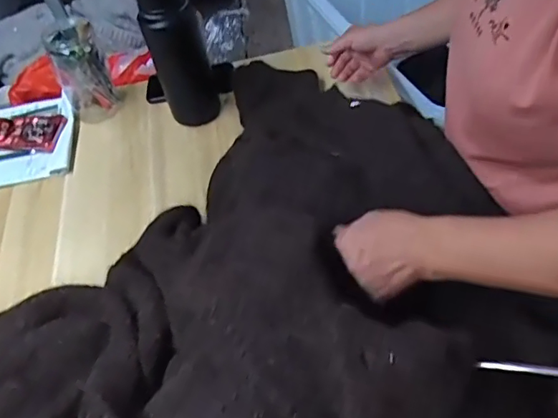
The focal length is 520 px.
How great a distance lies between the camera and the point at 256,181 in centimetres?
62.9

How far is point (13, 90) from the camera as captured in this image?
101.4 cm

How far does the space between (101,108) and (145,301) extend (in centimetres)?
46.1

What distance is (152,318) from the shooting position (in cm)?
52.8

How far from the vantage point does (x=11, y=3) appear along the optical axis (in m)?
1.933

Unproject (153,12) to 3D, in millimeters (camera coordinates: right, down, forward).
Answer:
(-169, -265, 698)

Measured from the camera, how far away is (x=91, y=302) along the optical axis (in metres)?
0.606

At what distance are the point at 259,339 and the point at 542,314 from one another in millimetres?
293

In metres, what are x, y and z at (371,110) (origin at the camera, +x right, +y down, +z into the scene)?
(0.112, -0.120, 0.623)

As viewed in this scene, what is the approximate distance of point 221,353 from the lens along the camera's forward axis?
16.21 inches

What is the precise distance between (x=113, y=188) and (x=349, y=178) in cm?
38.5

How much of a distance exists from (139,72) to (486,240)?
781 mm

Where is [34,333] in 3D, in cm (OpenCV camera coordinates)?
(-27.4, 14.0, 58.6)

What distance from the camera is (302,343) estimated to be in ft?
1.258

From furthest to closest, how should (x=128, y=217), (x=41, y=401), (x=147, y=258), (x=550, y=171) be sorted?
1. (x=128, y=217)
2. (x=147, y=258)
3. (x=41, y=401)
4. (x=550, y=171)

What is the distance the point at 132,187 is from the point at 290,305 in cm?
46.9

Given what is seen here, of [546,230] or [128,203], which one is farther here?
[128,203]

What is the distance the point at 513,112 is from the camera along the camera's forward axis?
0.427 m

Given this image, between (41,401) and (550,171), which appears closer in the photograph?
(550,171)

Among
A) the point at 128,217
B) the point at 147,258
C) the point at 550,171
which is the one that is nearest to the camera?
the point at 550,171

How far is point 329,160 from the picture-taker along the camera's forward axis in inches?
24.47

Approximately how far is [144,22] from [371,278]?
0.487 meters
